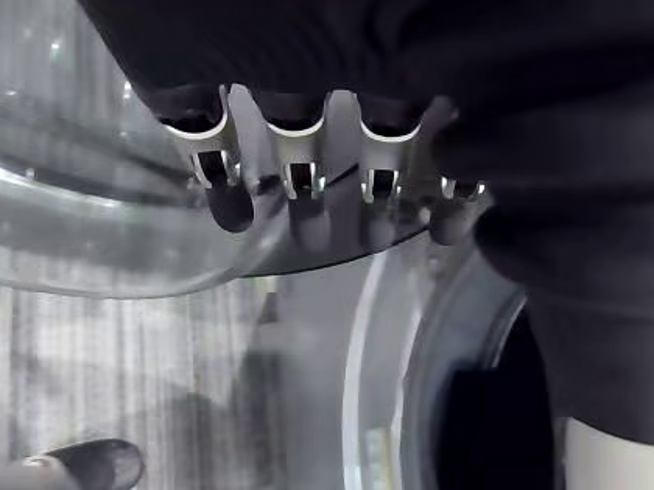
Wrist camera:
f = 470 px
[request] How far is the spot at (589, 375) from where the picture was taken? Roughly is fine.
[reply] approx. 3 inches
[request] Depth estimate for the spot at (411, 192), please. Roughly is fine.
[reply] approx. 7 inches
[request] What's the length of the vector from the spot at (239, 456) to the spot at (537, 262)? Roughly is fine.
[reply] approx. 23 inches
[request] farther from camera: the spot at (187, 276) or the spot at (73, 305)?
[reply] the spot at (73, 305)
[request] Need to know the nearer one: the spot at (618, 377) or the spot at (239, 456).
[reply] the spot at (618, 377)
